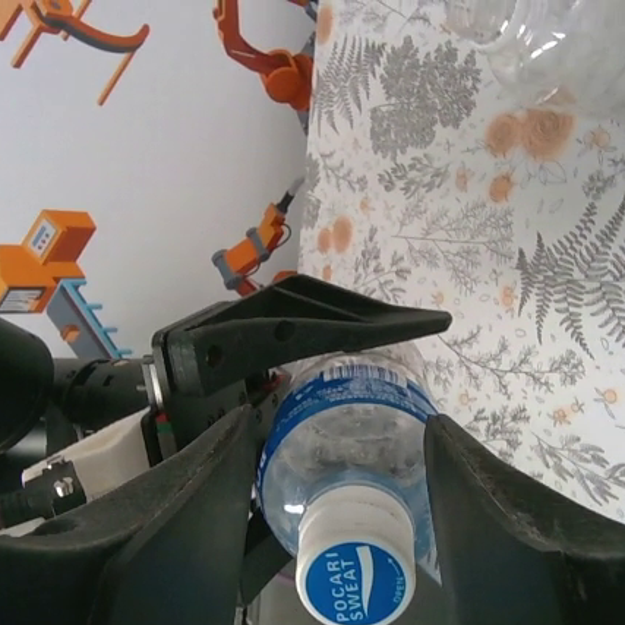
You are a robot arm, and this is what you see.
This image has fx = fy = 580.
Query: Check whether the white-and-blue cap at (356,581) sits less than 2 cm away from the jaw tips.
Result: no
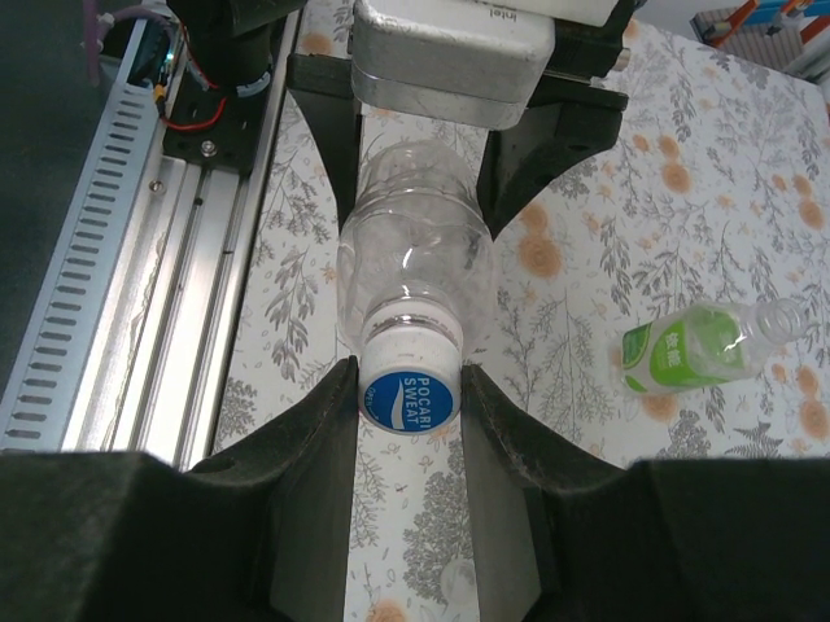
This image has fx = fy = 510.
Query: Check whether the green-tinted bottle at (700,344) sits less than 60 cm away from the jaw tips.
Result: yes
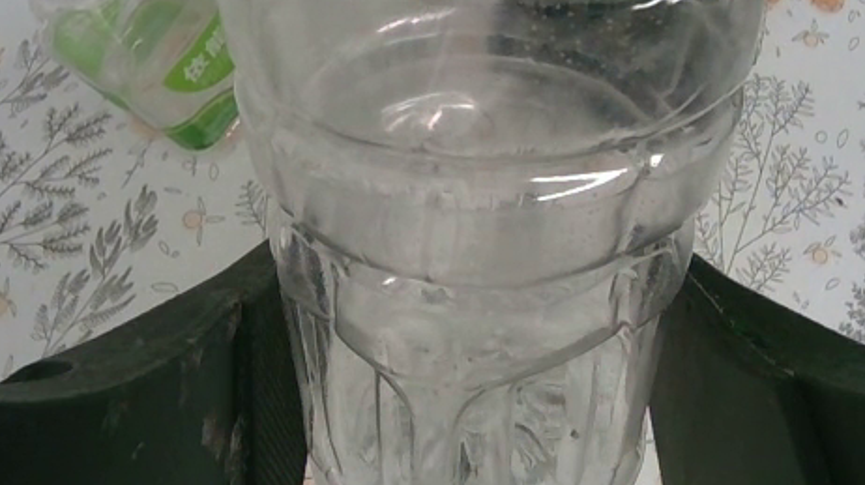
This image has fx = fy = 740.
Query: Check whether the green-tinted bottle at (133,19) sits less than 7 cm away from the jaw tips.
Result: no
